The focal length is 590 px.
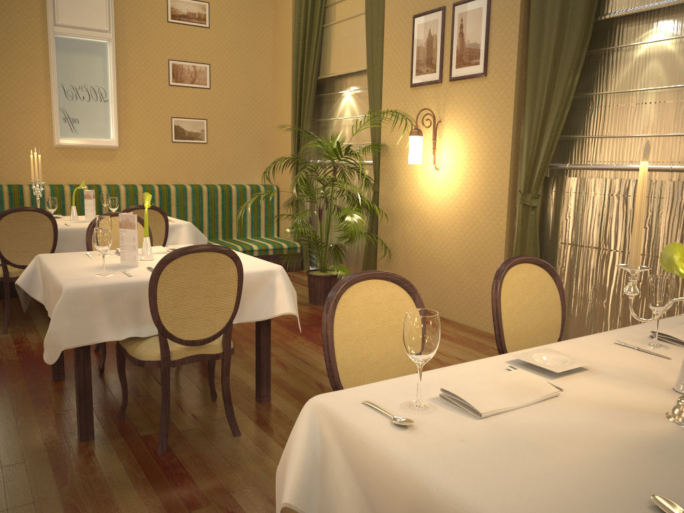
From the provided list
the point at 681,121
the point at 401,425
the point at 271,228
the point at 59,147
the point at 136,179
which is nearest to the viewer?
the point at 401,425

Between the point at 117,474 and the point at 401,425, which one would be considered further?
the point at 117,474

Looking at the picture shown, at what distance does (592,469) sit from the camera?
43.9 inches

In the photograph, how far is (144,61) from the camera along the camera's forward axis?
6.73 m

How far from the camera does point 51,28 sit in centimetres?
612

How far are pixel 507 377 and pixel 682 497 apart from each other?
53 centimetres

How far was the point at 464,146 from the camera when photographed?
4.85 metres

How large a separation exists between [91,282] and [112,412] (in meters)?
0.81

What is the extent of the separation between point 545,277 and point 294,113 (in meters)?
5.22

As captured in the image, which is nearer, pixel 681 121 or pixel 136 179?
pixel 681 121

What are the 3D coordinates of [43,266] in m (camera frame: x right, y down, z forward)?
(-1.60, 0.06, 3.16)

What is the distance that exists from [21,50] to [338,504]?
20.9 feet

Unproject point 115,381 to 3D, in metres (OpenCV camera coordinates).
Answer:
(-1.35, 0.75, 3.53)

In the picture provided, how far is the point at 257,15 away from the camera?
737cm

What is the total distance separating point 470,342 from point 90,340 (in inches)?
110

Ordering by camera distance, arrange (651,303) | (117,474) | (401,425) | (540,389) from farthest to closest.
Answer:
(117,474) > (651,303) > (540,389) > (401,425)

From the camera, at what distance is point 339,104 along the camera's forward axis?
6.79m

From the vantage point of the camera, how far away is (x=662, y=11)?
12.0ft

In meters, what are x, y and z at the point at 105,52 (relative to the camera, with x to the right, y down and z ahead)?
(-2.62, -2.26, 6.56)

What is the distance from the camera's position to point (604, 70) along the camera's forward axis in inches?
158

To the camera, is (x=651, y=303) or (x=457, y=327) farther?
(x=457, y=327)

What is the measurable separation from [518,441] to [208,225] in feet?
20.9

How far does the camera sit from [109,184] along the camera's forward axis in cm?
671
